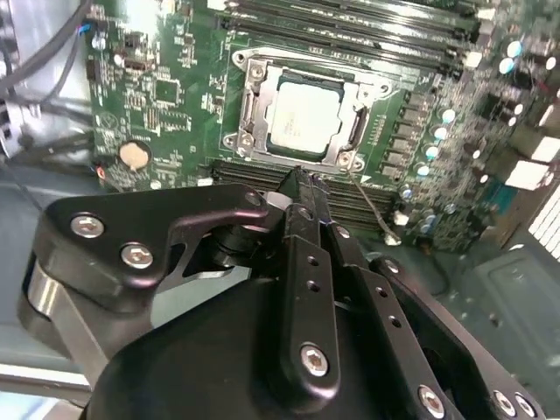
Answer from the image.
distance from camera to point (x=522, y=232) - 237 millimetres
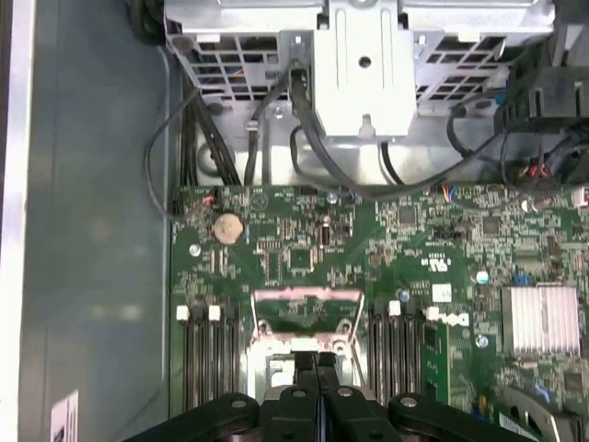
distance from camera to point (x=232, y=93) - 249 millimetres
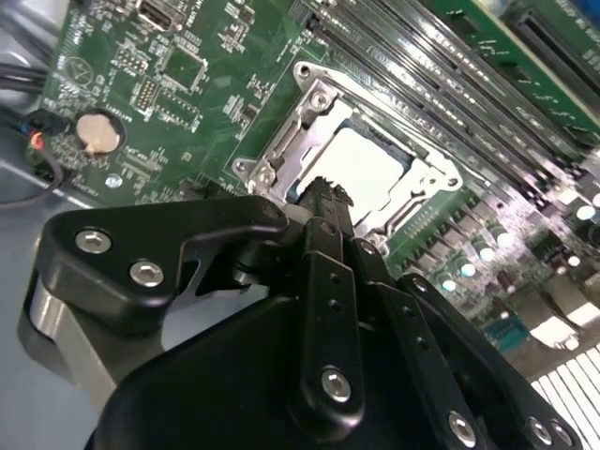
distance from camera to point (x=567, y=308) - 205 millimetres
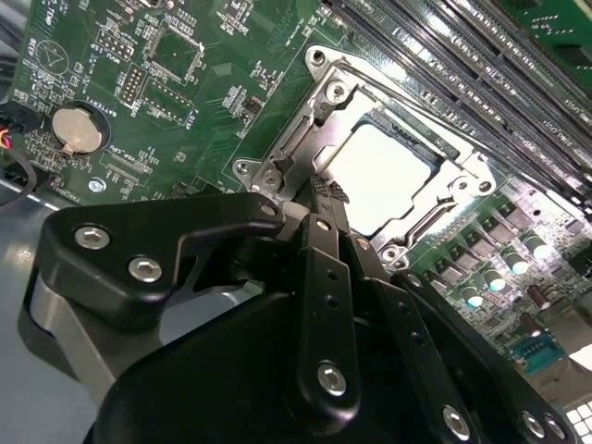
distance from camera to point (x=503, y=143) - 153 millimetres
